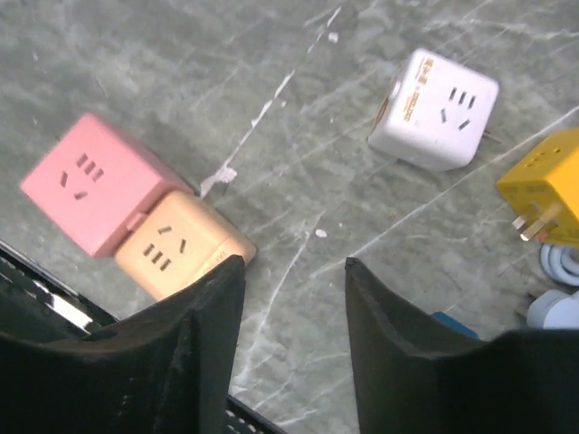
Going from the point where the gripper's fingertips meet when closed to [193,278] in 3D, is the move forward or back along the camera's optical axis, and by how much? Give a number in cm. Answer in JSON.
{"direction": "forward", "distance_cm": 7.3}

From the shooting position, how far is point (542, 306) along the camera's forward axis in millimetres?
257

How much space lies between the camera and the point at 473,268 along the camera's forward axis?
0.946 feet

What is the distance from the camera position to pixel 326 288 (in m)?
0.286

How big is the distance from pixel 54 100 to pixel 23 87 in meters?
0.023

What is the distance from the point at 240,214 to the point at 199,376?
0.647 ft

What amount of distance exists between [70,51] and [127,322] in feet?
0.870

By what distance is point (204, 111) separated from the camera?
0.282 meters

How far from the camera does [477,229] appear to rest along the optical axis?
0.288 meters

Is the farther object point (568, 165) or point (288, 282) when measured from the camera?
point (288, 282)

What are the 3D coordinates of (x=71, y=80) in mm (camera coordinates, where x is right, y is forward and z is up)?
(-153, 279, 95)

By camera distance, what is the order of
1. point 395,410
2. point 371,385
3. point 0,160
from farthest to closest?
point 0,160, point 371,385, point 395,410

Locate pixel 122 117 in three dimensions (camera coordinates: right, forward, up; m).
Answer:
(-0.117, 0.281, 0.070)

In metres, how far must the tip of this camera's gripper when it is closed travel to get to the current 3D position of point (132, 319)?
0.071

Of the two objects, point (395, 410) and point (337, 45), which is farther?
point (337, 45)

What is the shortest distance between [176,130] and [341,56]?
13.0 centimetres

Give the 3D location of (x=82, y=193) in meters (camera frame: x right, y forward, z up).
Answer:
(-0.113, 0.219, 0.013)

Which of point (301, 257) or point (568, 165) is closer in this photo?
point (568, 165)

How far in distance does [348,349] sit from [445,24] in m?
0.251

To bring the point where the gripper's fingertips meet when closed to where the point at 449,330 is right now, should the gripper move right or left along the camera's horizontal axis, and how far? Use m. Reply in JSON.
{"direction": "right", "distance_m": 0.030}

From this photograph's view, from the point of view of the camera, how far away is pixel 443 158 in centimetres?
23.5

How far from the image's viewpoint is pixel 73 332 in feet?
0.927

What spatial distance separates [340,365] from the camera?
0.288m

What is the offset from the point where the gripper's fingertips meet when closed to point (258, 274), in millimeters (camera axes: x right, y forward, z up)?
(-24, 136, -23)

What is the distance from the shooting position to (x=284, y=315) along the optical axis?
286 mm

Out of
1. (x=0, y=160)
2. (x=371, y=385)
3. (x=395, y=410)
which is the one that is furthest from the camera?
(x=0, y=160)
